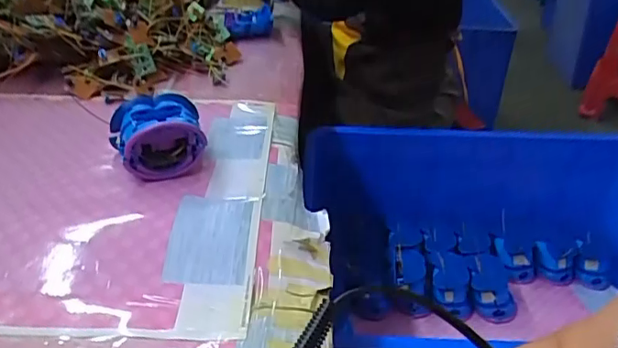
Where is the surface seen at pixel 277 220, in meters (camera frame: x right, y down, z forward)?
(-0.029, 0.043, 0.505)

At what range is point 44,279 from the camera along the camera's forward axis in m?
0.445

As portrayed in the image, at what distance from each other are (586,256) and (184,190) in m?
0.751

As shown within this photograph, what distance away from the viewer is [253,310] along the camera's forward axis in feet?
1.430

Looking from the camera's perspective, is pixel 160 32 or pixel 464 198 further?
pixel 464 198

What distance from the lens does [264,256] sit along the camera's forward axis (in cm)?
47.8

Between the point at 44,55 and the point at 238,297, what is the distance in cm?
50.1

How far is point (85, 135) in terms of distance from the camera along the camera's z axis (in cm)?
62.1

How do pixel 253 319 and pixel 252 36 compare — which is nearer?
pixel 253 319

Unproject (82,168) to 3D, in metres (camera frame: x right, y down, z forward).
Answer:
(-0.237, -0.005, 0.567)

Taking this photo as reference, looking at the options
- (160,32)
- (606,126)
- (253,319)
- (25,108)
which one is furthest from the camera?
(606,126)

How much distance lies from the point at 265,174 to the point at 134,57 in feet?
1.040

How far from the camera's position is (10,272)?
0.449 meters

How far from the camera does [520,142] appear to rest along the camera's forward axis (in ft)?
3.033

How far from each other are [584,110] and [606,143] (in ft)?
5.992

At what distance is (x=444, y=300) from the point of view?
2.895 ft

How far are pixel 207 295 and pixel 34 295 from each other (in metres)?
0.139

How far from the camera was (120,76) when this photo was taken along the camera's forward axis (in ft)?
2.444

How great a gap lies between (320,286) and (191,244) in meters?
0.118

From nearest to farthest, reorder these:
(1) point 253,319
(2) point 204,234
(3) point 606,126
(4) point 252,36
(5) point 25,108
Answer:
(1) point 253,319
(2) point 204,234
(5) point 25,108
(4) point 252,36
(3) point 606,126

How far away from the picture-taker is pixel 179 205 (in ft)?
1.712

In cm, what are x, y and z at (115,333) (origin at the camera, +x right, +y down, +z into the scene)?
(-14.8, 12.2, 41.4)

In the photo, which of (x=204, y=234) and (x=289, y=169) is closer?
(x=204, y=234)
